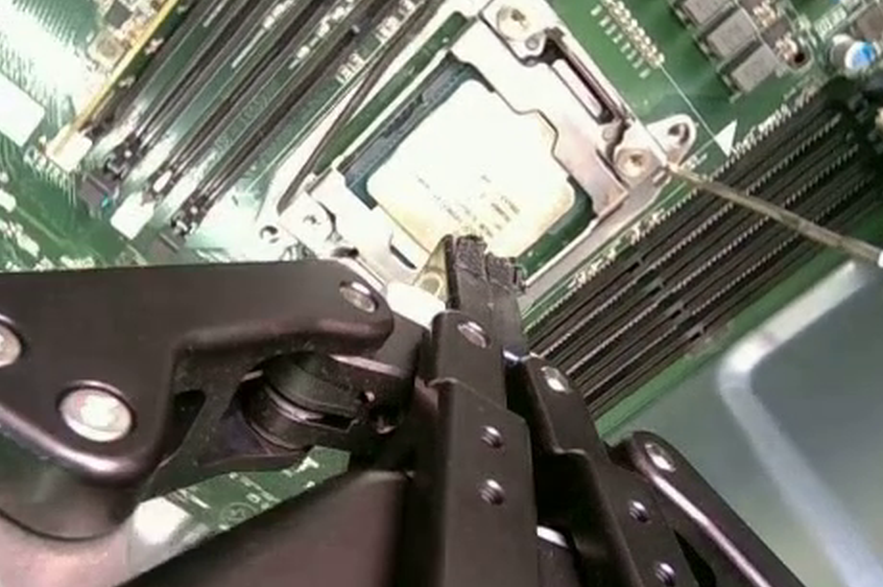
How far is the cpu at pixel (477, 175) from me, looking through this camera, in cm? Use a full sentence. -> The estimated depth of the cpu at pixel (477, 175) from the camera is 19.0 centimeters.
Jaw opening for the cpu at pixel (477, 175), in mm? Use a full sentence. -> The width of the cpu at pixel (477, 175) is 42 millimeters.
